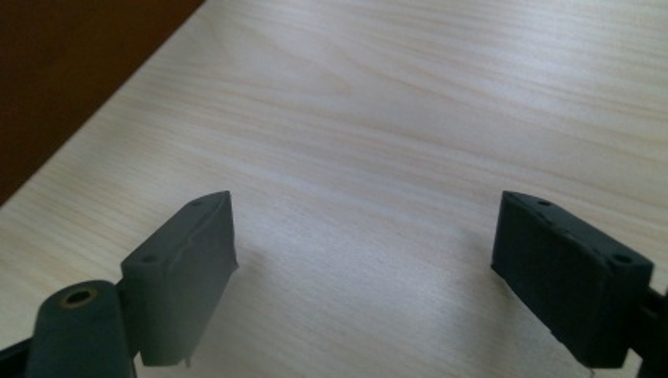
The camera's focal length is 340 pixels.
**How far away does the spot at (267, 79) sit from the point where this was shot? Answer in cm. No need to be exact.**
15 cm

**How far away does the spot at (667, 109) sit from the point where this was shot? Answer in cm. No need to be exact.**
13 cm

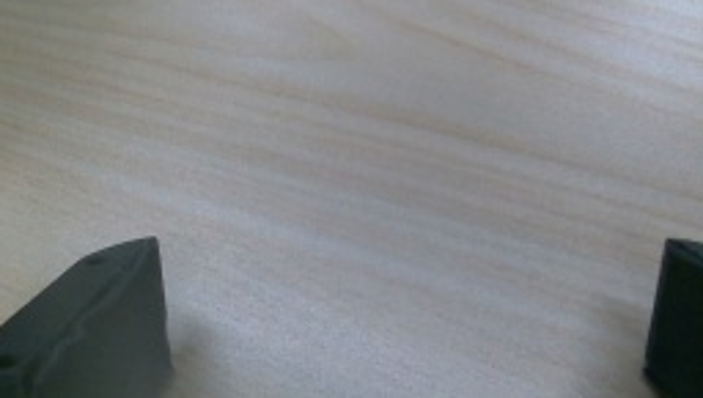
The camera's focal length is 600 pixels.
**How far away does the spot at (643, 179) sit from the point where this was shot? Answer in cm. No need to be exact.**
12 cm

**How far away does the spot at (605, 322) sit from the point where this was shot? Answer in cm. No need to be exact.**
11 cm

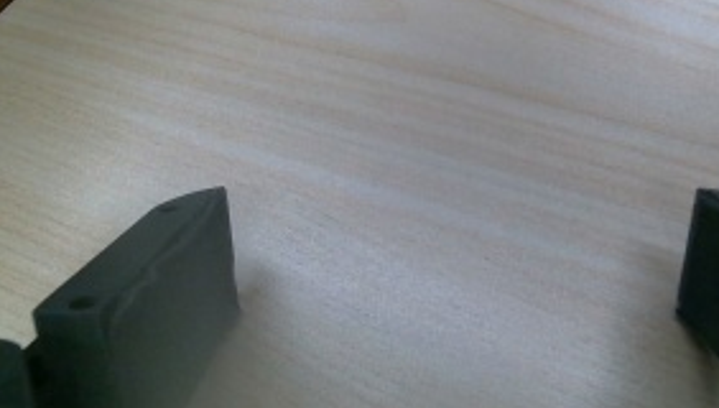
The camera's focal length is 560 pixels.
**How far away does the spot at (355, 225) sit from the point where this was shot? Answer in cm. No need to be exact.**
11 cm

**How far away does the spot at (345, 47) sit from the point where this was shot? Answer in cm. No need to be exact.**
13 cm

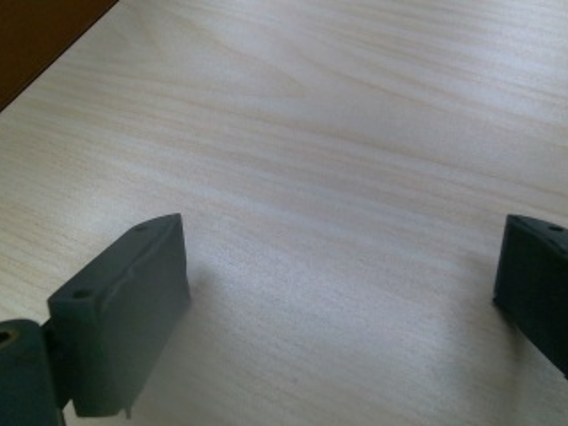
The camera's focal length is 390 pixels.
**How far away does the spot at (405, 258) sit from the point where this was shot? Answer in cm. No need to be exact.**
11 cm

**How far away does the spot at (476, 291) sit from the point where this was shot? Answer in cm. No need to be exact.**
10 cm

